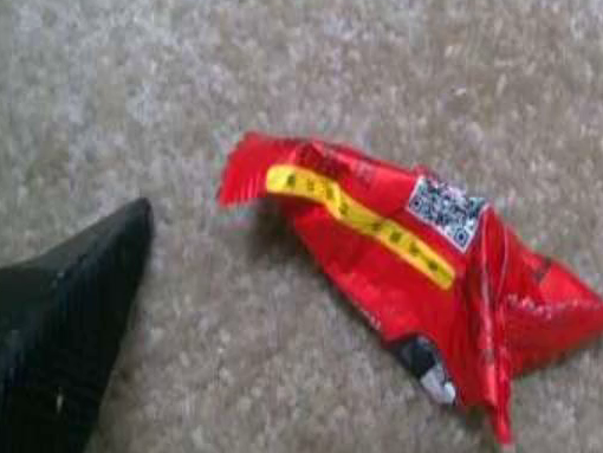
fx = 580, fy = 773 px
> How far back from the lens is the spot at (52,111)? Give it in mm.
Around 132 mm.
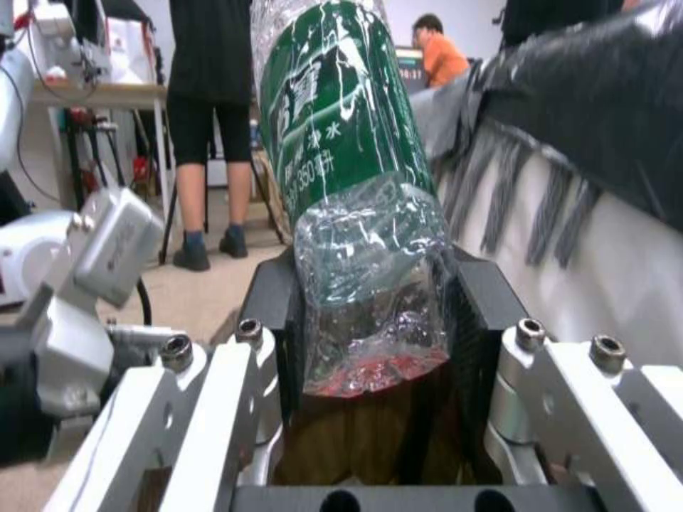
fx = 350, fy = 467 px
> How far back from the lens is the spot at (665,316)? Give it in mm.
Around 231 mm.
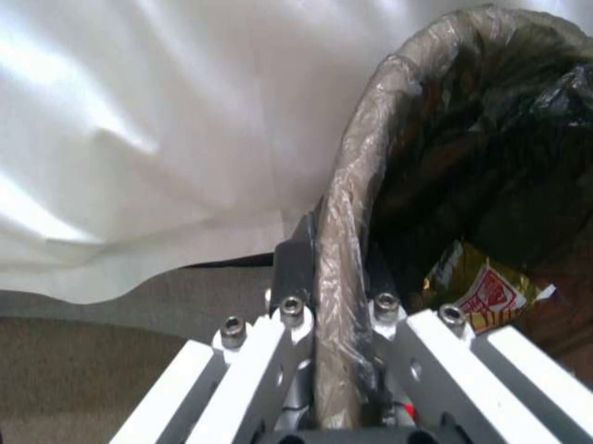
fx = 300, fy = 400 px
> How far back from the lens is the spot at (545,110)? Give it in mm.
Around 155 mm.
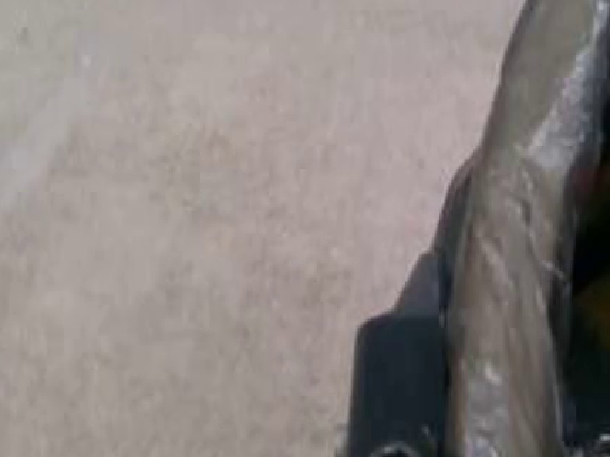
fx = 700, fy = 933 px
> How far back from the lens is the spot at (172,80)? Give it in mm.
Around 731 mm.
